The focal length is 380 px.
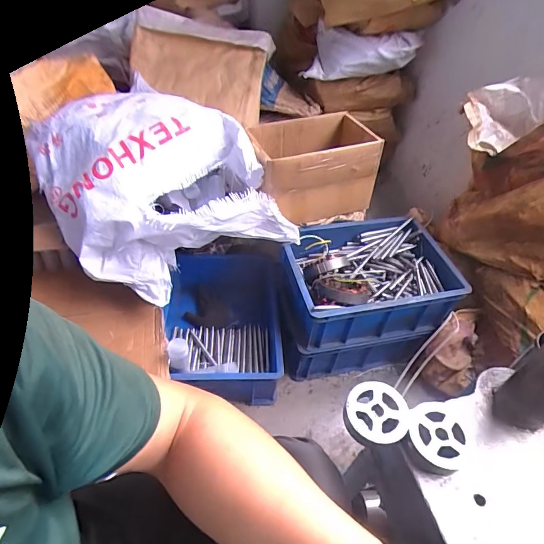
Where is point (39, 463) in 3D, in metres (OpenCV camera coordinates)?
(-0.153, 0.126, 0.254)

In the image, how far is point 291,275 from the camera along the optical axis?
924mm

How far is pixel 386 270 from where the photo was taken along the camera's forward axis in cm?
104.2

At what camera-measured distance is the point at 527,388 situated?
1.595ft

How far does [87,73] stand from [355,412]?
4.701ft

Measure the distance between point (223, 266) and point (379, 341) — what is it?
49.8 cm

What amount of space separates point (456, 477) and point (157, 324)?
2.422ft

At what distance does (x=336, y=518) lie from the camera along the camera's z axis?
13.19 inches

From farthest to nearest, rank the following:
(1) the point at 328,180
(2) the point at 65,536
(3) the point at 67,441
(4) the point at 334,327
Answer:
(1) the point at 328,180 > (4) the point at 334,327 > (2) the point at 65,536 > (3) the point at 67,441

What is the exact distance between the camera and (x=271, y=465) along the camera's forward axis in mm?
369

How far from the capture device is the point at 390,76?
4.667 feet

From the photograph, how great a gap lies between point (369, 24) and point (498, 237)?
2.725ft

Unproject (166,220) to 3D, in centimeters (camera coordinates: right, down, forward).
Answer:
(-22.5, -11.0, 82.1)

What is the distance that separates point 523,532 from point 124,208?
0.87m

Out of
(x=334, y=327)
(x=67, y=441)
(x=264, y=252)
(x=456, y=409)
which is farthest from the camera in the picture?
(x=264, y=252)

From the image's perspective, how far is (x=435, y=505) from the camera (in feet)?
1.46

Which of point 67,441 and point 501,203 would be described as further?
point 501,203

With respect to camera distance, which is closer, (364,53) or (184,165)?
(184,165)

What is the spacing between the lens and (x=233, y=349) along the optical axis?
3.404 ft

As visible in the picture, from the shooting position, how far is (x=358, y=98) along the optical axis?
4.898 ft

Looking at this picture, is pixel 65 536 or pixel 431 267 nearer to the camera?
pixel 65 536

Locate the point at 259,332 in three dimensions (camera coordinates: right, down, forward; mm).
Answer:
(-36, 166, 1060)

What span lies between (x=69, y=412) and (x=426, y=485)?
1.337 feet
